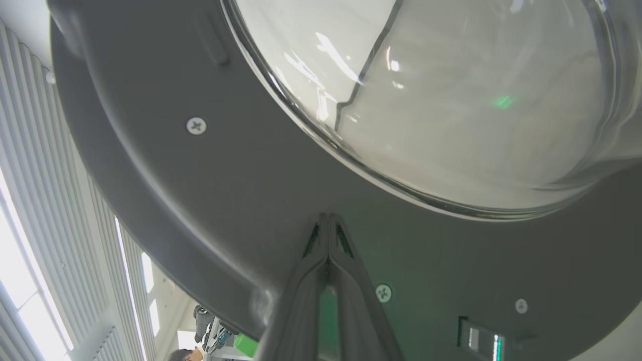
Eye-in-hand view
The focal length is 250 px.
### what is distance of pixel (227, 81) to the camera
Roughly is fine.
11 cm

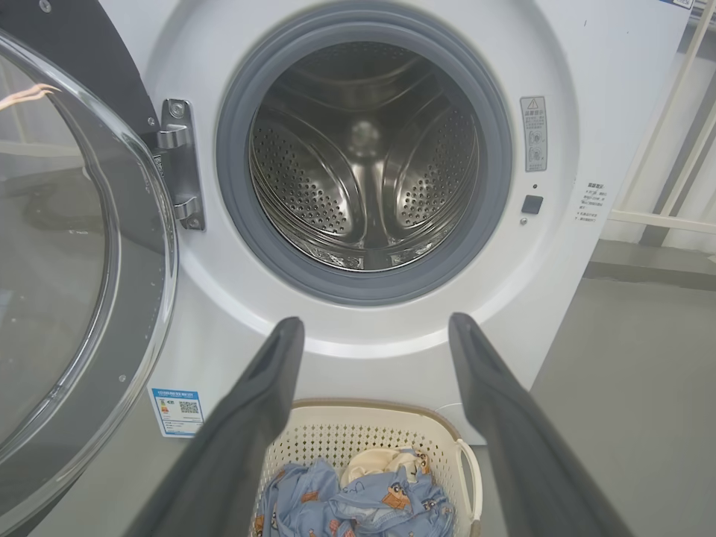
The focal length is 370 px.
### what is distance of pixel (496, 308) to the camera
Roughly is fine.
49 cm

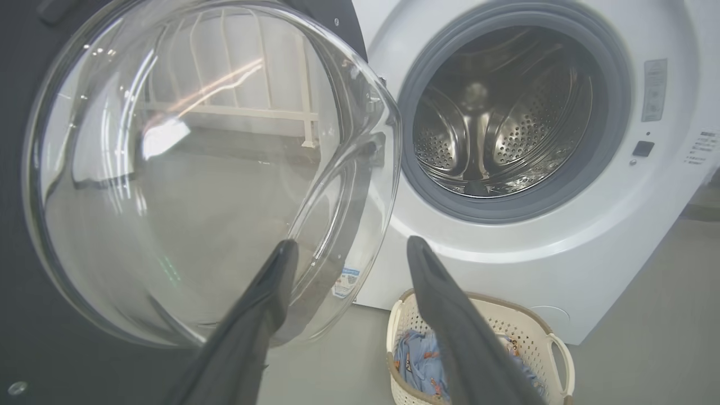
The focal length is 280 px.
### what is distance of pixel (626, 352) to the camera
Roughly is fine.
57 cm

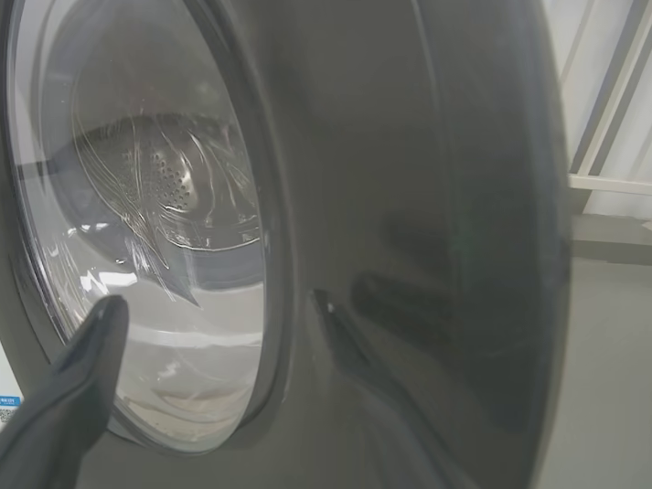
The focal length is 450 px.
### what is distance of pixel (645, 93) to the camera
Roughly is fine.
135 cm

